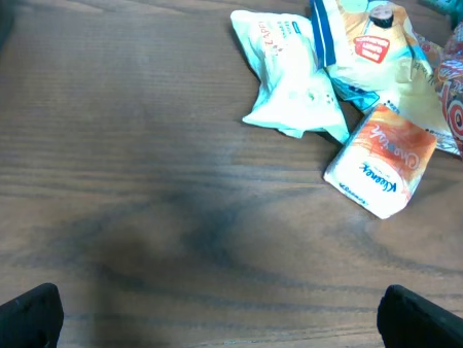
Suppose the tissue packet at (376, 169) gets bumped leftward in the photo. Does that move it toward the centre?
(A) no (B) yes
(B)
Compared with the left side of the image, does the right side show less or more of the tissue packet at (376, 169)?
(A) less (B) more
(B)
